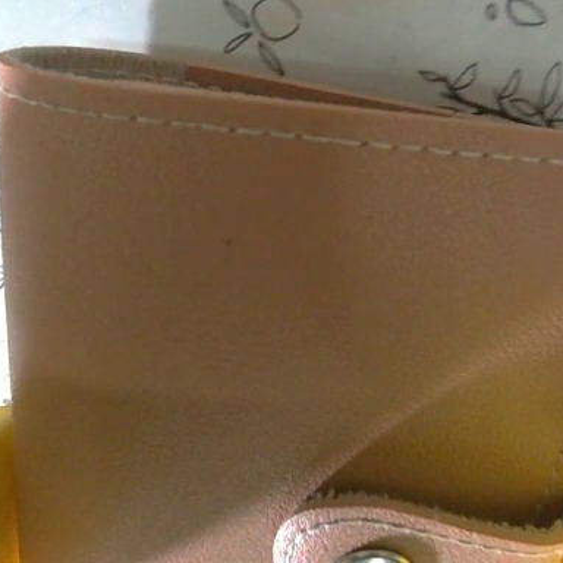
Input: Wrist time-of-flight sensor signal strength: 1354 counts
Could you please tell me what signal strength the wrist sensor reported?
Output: 1354 counts
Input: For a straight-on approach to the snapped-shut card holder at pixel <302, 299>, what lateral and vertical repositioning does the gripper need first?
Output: 0.1 in right, 1.4 in up.
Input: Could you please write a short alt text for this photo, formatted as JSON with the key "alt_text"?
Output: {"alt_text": "Close-up of a brownish-pink leather-like case with pale stitching and a snap strap, lying on a white surface with a dark plant pattern"}
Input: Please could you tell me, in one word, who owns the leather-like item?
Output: Unknown
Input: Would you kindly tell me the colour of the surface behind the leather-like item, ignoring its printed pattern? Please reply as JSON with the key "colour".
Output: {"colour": "white"}
